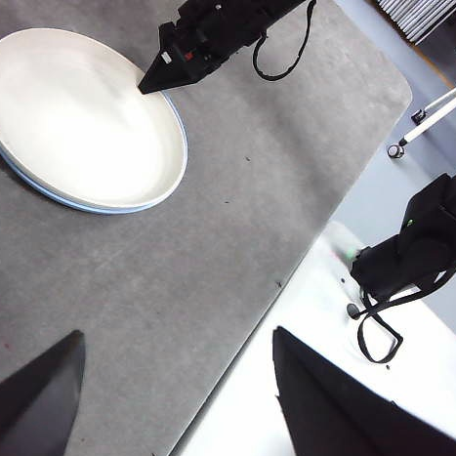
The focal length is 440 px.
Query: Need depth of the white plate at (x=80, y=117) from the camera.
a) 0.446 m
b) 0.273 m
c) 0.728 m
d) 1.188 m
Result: a
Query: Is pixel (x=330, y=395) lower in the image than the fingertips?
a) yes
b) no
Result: a
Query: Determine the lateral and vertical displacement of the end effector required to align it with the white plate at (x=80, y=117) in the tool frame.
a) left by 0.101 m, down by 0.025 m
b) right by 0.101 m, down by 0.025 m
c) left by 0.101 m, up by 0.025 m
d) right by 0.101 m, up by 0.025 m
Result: c
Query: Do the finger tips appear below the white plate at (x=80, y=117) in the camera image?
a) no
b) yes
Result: b
